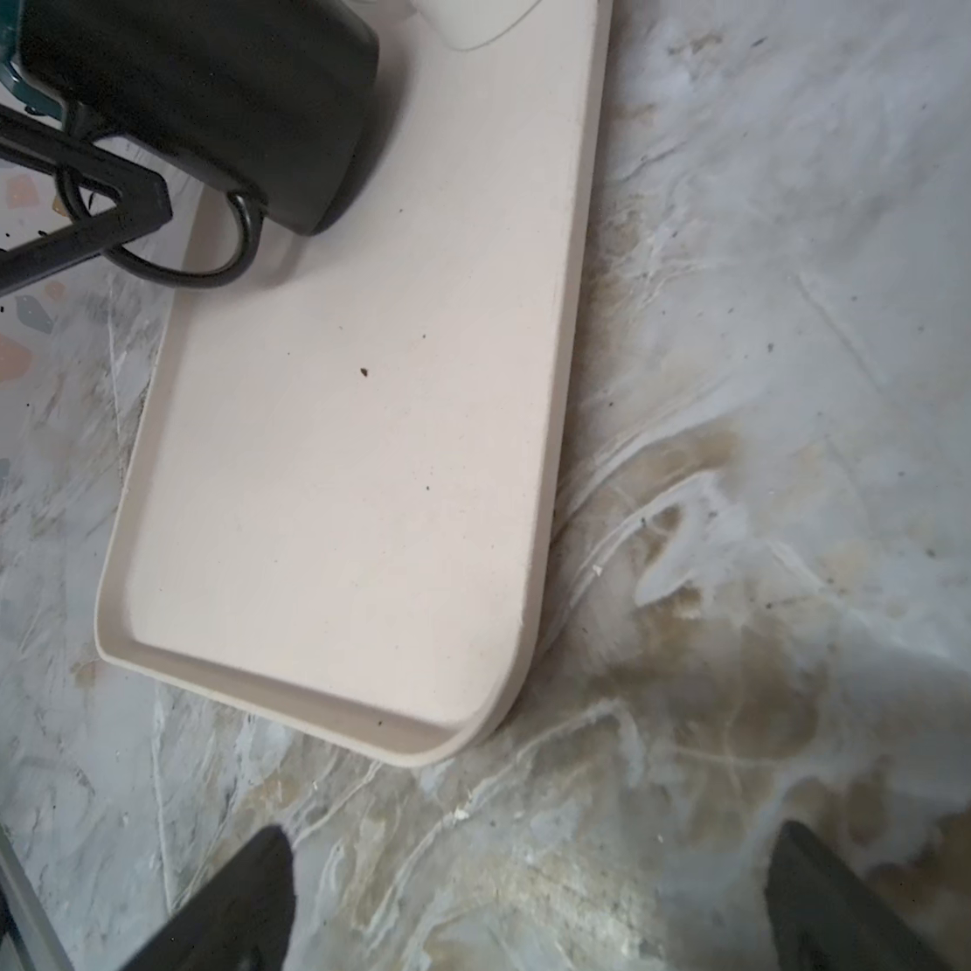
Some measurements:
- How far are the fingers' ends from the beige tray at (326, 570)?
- 13.0 cm.
